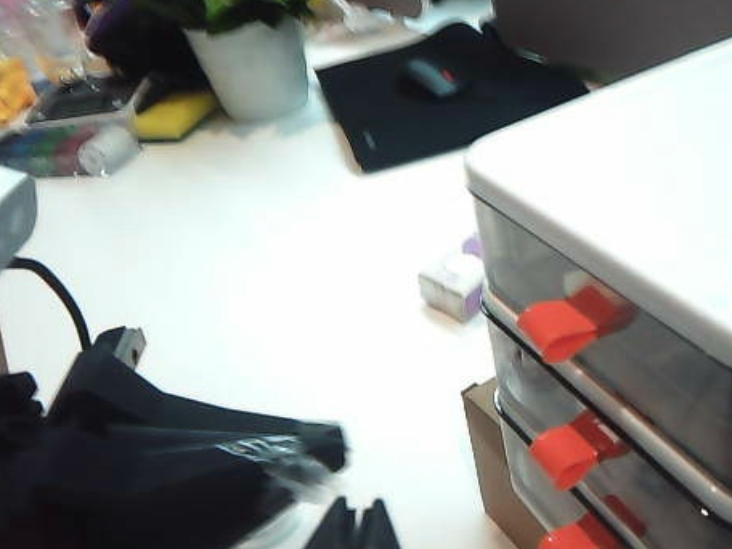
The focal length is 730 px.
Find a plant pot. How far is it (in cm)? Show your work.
Location: (254, 63)
Edges: (207, 78), (305, 65)
Apparent size = sqrt((305 - 207)**2 + (78 - 65)**2) = 99 px
Physical size ~ 13.0 cm
Distance = focal length * physical size / apparent size = 730 * 13.0 / 99 = 95.9 cm
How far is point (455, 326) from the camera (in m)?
0.559
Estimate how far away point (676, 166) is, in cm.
21.2
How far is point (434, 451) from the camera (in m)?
0.460
